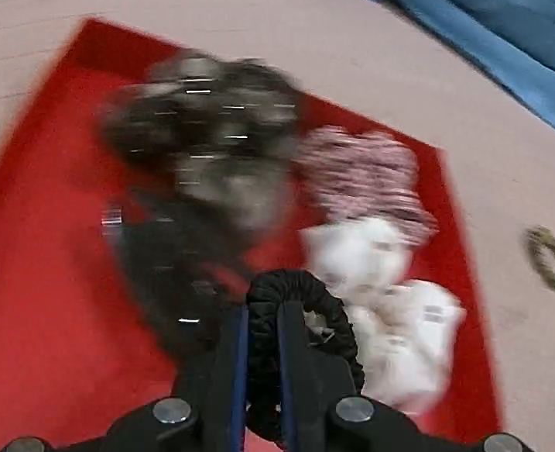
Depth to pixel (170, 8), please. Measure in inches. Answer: 12.8 in
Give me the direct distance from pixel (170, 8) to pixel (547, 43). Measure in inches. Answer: 19.1 in
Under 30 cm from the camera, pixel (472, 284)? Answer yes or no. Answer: yes
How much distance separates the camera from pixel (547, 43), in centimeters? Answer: 52.1 cm
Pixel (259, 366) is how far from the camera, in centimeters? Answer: 11.1 cm
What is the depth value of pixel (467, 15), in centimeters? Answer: 52.1 cm
